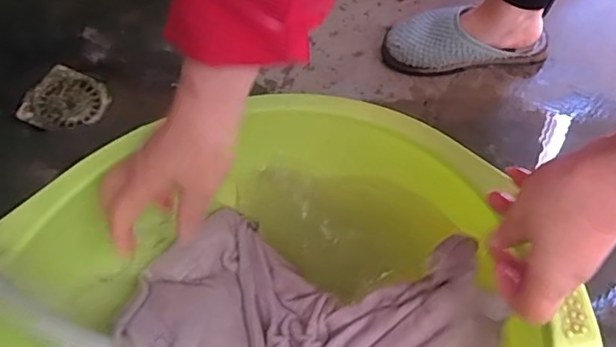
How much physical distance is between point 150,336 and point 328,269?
14.9 centimetres

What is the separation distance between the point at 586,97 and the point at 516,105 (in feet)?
0.336

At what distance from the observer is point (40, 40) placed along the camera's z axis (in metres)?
0.867

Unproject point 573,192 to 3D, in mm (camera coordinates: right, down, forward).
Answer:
(133, 10, 255)

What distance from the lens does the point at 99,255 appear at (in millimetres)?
494

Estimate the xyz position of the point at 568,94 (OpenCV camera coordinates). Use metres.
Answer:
(0.386, -0.116, 0.741)

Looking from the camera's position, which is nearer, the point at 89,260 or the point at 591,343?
the point at 591,343

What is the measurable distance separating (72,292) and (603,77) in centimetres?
72.2

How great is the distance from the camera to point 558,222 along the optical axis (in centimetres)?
26.4

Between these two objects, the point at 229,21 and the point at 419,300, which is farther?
the point at 419,300

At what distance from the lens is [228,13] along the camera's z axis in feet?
1.041

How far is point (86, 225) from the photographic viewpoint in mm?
474

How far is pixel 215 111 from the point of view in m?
0.374

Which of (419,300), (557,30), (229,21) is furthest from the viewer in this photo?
(557,30)

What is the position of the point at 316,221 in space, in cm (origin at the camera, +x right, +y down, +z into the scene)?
(1.1, 4.1, 49.0)

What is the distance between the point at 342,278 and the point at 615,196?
27.0 centimetres

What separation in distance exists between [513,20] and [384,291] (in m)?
0.454

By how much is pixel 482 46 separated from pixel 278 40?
0.490m

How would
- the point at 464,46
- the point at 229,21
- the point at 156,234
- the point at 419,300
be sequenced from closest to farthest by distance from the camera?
1. the point at 229,21
2. the point at 419,300
3. the point at 156,234
4. the point at 464,46

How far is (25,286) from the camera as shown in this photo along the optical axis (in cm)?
43.8

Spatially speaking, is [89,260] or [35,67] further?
[35,67]

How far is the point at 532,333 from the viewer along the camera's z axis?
36.0 centimetres

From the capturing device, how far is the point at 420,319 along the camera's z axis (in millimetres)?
427
